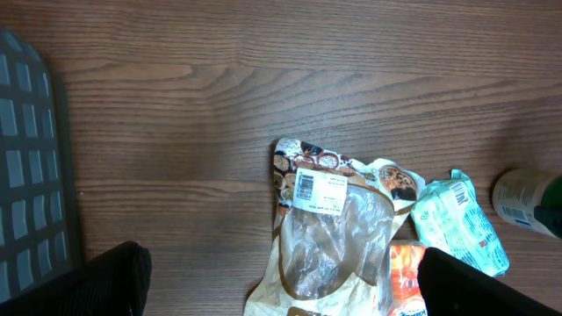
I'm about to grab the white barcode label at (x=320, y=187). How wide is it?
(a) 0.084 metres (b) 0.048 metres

(b)

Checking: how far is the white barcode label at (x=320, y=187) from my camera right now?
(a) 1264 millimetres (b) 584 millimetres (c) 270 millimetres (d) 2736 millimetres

(c)

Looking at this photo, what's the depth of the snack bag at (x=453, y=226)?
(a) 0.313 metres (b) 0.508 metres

(a)

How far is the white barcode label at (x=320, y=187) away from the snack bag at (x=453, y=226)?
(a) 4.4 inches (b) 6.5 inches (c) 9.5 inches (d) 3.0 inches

(b)

